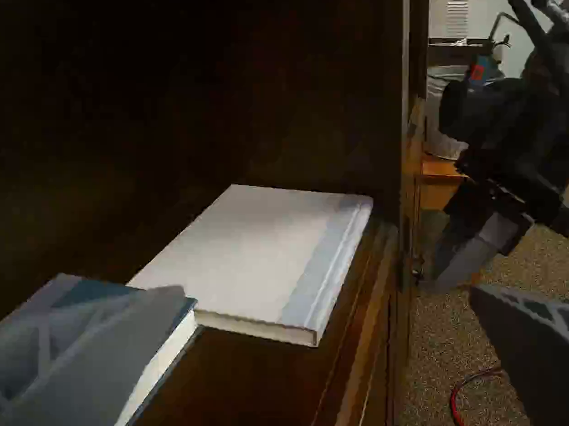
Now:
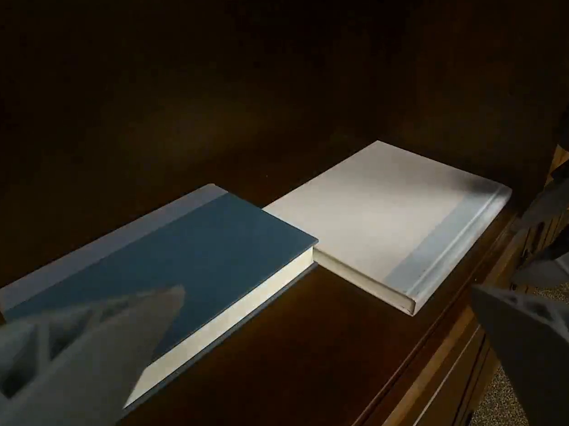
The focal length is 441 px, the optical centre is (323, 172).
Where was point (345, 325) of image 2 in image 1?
[251, 381]
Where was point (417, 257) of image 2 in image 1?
[303, 287]
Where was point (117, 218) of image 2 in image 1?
out of view
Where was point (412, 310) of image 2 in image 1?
[314, 341]
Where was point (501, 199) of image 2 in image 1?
[366, 209]
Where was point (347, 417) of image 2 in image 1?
out of view
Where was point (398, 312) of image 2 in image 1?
[301, 348]
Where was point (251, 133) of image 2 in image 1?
[95, 208]
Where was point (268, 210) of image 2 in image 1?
[133, 284]
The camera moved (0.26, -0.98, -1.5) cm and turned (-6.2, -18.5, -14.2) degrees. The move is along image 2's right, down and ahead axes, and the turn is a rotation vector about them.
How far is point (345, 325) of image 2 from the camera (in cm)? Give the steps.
Match in image 1: (251, 381)
Lens distortion: too large to triangulate
Estimated depth ~ 36.8 cm
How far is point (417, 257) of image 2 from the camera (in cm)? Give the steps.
Match in image 1: (303, 287)
Lens distortion: small
Corrected for the turn = (303, 287) rotated by (6.2, 18.5, 14.2) degrees = (424, 249)
Disparity in y = 249 - 257 = -8 px, too small to triangulate
Estimated depth ~ 41.4 cm
